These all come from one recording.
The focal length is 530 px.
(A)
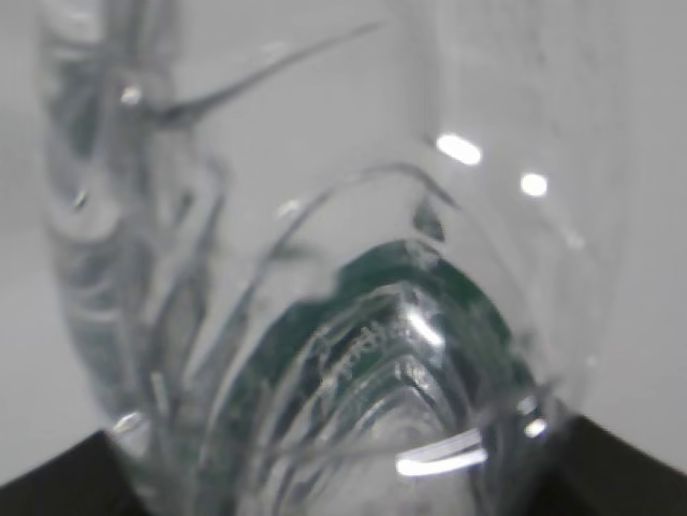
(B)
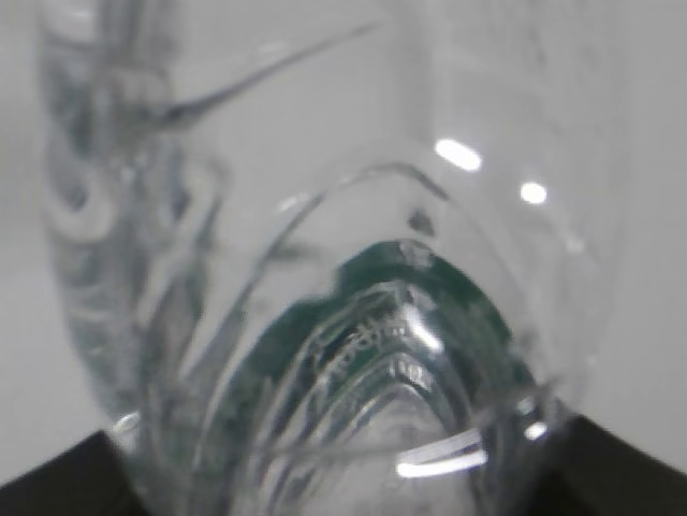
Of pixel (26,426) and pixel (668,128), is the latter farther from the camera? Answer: yes
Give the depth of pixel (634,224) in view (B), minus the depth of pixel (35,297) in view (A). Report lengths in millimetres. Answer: 77mm
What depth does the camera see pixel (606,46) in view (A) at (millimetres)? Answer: 371mm
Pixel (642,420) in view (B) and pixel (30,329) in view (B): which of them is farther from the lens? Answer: pixel (642,420) in view (B)
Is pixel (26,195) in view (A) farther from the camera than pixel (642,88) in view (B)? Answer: no
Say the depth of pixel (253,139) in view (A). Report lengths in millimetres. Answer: 320mm
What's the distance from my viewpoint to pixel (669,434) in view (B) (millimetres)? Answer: 358mm
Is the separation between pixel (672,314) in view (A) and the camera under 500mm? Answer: yes
